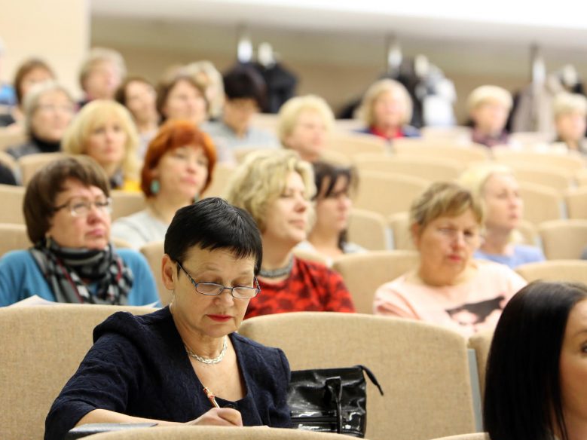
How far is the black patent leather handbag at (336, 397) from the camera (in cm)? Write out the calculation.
Endpoints: (288, 394), (383, 394)
Real size ≈ 19.2 cm
Size in the image = 383 - 288 = 95 px
Focal length ≈ 2020 px
Depth = focal length * real size / size in the image = 2020 * 19.2 / 95 = 408.3 cm
